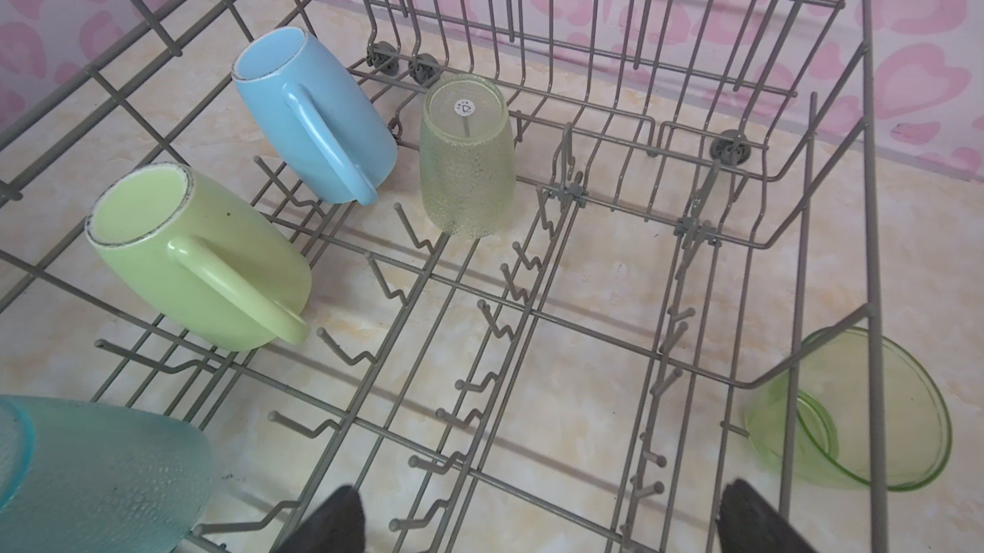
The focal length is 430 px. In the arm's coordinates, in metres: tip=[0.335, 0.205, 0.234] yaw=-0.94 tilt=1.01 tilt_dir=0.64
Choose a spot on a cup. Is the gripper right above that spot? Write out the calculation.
Cup: pixel (65, 489)
Where the gripper would land: (540, 531)
Offset right in the picture ≈ -0.200 m
Offset up in the picture ≈ 0.015 m
Picture right, in the arm's axes = (cos(yaw), sin(yaw)) = (cos(-0.94), sin(-0.94)) = (0.590, -0.808)
Picture up, in the arm's axes = (-sin(yaw), cos(yaw)) = (0.808, 0.590)
Move = offset right × picture right + offset up × picture up = -0.200 × (0.590, -0.808) + 0.015 × (0.808, 0.590) = (-0.106, 0.170) m
Goal = tip + move = (0.335, 0.205) + (-0.106, 0.170) = (0.229, 0.375) m
Length of the move = √((-0.106)² + 0.170²) = 0.200 m
Lined up (within 0.02 m)? 0.200 ≥ 0.02, so no
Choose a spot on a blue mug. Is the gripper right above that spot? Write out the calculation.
Blue mug: pixel (314, 113)
Where the gripper would land: (540, 531)
Offset right in the picture ≈ -0.148 m
Offset up in the picture ≈ 0.230 m
Picture right, in the arm's axes = (cos(yaw), sin(yaw)) = (cos(-0.94), sin(-0.94)) = (0.590, -0.808)
Picture up, in the arm's axes = (-sin(yaw), cos(yaw)) = (0.808, 0.590)
Move = offset right × picture right + offset up × picture up = -0.148 × (0.590, -0.808) + 0.230 × (0.808, 0.590) = (0.099, 0.255) m
Goal = tip + move = (0.335, 0.205) + (0.099, 0.255) = (0.434, 0.460) m
Length of the move = √(0.099² + 0.255²) = 0.274 m
Lined up (within 0.02 m)? 0.274 ≥ 0.02, so no
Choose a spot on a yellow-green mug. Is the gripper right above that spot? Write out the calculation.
Yellow-green mug: pixel (181, 239)
Where the gripper would land: (540, 531)
Offset right in the picture ≈ -0.190 m
Offset up in the picture ≈ 0.128 m
Picture right, in the arm's axes = (cos(yaw), sin(yaw)) = (cos(-0.94), sin(-0.94)) = (0.590, -0.808)
Picture up, in the arm's axes = (-sin(yaw), cos(yaw)) = (0.808, 0.590)
Move = offset right × picture right + offset up × picture up = -0.190 × (0.590, -0.808) + 0.128 × (0.808, 0.590) = (-0.009, 0.229) m
Goal = tip + move = (0.335, 0.205) + (-0.009, 0.229) = (0.326, 0.434) m
Length of the move = √((-0.009)² + 0.229²) = 0.229 m
Lined up (within 0.02 m)? 0.229 ≥ 0.02, so no
